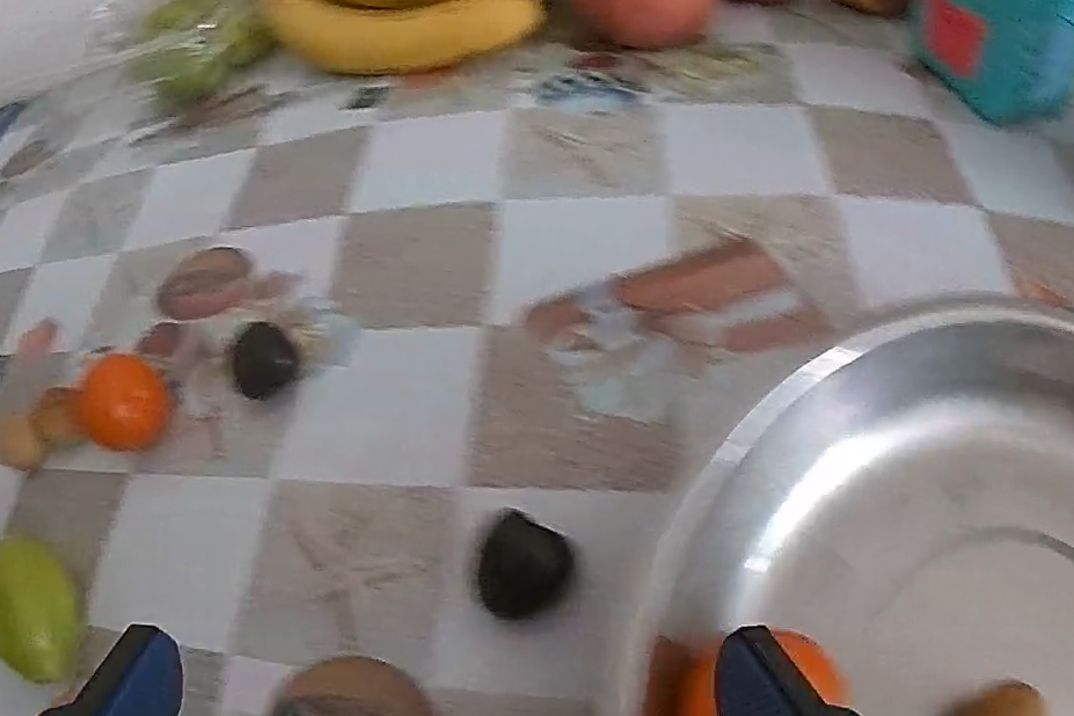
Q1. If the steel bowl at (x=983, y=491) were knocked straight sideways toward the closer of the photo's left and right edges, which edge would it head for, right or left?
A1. Right.

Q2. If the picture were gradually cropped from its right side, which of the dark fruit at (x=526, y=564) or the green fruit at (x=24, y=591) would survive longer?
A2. The green fruit.

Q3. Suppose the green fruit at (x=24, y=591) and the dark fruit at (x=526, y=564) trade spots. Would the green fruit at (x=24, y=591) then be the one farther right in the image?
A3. Yes.

